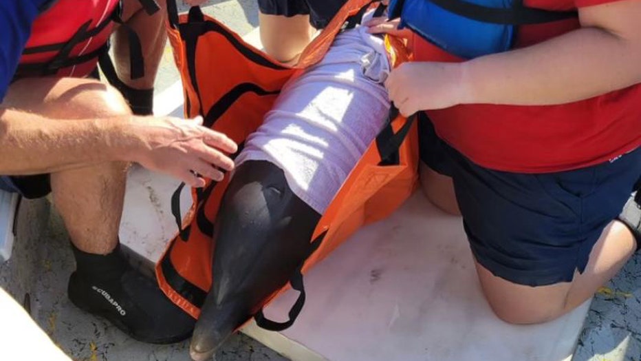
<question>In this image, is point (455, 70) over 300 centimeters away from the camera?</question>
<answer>No.</answer>
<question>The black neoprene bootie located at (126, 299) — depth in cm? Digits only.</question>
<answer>208</answer>
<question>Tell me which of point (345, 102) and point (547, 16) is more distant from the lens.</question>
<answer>point (345, 102)</answer>
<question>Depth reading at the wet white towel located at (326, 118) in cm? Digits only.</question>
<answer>199</answer>
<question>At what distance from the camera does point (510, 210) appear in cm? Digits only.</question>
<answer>200</answer>
